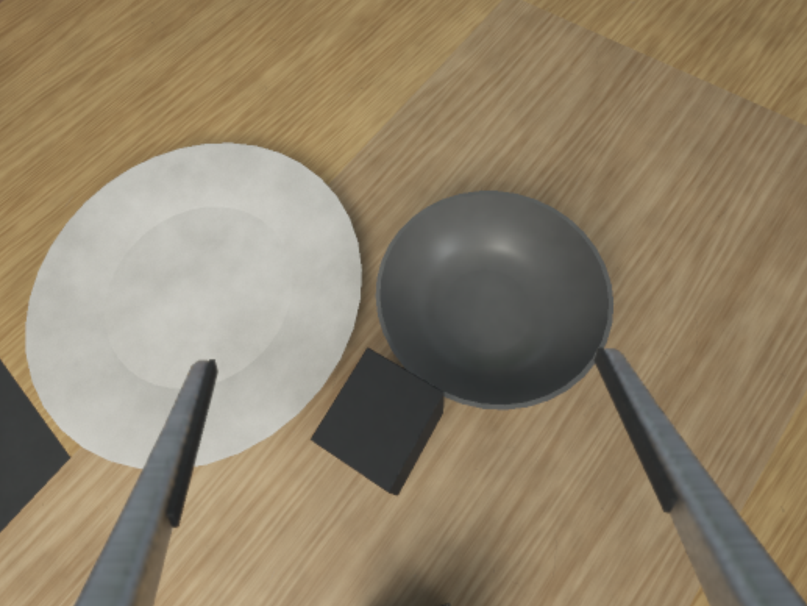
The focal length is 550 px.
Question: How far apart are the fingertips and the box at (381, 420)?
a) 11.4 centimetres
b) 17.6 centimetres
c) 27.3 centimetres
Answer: b)

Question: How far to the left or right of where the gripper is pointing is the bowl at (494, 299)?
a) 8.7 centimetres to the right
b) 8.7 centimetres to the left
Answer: a)

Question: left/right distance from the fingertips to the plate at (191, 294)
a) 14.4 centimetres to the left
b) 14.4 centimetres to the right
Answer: a)

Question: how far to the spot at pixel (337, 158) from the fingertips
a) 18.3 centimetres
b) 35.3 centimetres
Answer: b)

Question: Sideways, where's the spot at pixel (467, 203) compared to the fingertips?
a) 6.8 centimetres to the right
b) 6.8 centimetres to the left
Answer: a)

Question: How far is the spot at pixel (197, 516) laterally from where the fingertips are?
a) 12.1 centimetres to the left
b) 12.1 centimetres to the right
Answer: a)

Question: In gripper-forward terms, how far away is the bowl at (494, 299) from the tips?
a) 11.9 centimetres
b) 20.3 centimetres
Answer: b)

